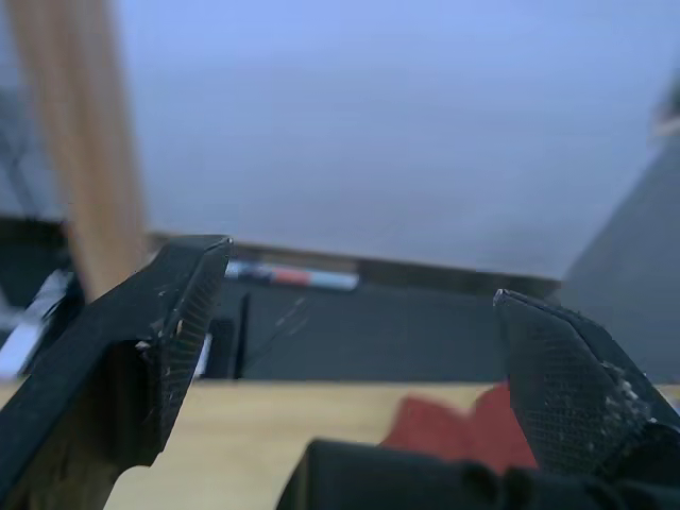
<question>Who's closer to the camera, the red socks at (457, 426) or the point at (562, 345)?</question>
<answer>the point at (562, 345)</answer>
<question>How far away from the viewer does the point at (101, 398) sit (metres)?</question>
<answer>about 0.061 m</answer>
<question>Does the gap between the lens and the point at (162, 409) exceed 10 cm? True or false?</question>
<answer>false</answer>
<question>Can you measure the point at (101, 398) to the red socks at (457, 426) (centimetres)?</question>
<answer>about 24.1 cm</answer>
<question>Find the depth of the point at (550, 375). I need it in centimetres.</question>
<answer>about 7.9 cm</answer>
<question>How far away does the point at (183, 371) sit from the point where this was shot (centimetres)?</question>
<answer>about 7.0 cm</answer>
